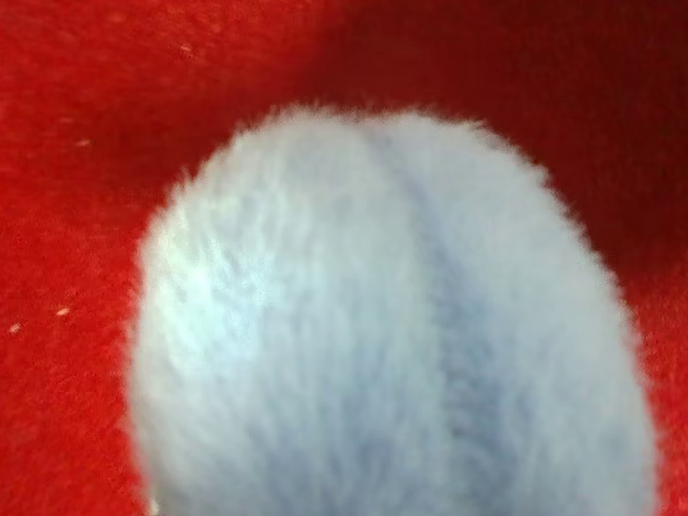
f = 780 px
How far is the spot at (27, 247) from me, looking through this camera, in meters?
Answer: 0.157
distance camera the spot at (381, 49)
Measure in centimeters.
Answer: 14.3
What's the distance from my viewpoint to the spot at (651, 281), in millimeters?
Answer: 162
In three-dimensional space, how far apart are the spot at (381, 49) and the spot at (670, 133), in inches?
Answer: 2.3
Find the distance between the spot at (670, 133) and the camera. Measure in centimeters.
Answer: 15.1
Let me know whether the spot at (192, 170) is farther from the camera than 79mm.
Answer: yes
